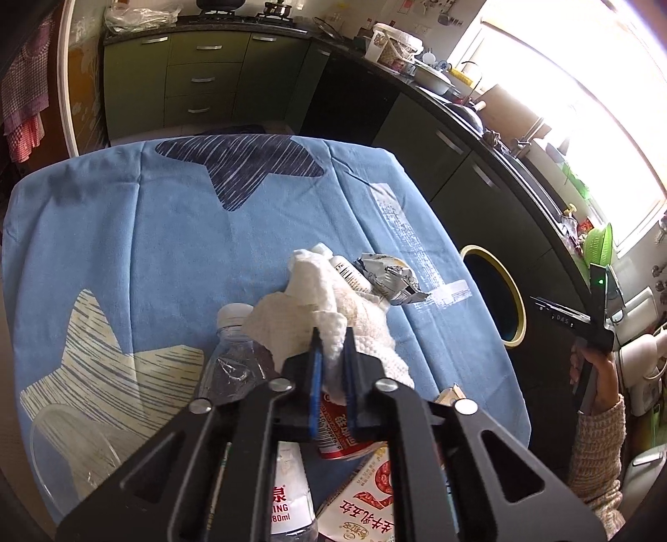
Operator: Estimate the distance from the camera to the point at x=293, y=88.
Robot: 56.3 inches.
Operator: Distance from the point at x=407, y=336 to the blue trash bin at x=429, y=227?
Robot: Not visible.
Operator: Which is the far one, the blue cloth at x=146, y=234 or the point at x=467, y=337?
Robot: The point at x=467, y=337.
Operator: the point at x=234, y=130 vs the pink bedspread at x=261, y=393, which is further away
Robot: No pink bedspread visible.
